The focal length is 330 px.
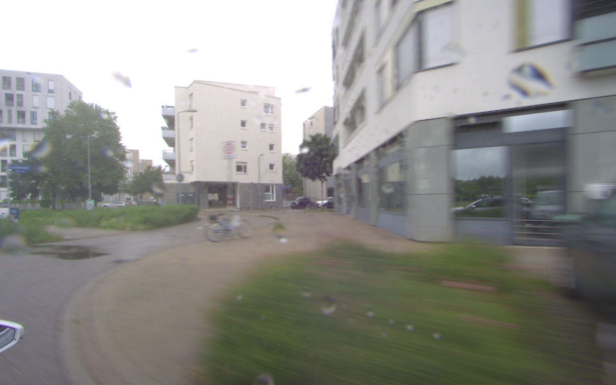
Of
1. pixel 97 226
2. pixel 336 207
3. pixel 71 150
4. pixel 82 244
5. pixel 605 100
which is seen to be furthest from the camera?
pixel 71 150

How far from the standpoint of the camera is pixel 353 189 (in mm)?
19931

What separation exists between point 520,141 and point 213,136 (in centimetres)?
3898

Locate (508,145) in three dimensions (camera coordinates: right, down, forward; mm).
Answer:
(5052, -1126, 8155)

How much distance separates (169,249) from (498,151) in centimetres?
966

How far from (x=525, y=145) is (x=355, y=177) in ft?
38.5

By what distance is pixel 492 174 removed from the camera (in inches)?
330

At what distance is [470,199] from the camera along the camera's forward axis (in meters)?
8.65

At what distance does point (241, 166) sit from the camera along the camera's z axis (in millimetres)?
48732

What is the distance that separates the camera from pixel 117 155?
50349 mm

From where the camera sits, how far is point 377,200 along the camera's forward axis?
14.3 m

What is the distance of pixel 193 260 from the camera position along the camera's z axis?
7821 mm

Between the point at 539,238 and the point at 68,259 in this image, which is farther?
the point at 68,259

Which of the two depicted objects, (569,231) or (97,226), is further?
(97,226)

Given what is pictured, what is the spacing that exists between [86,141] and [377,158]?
1914 inches

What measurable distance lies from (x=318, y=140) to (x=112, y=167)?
35.0m

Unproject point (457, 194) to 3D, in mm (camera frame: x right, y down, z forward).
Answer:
(4078, 47, 8816)

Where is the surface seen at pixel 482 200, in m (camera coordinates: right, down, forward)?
(4.58, 0.22, 8.48)

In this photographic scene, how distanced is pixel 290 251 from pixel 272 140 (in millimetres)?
40316

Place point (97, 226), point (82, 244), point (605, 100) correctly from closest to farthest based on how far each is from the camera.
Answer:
1. point (605, 100)
2. point (82, 244)
3. point (97, 226)

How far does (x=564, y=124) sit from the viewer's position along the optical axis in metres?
7.59

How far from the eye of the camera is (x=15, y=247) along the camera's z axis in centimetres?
1190

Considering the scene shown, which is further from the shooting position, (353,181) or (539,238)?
(353,181)
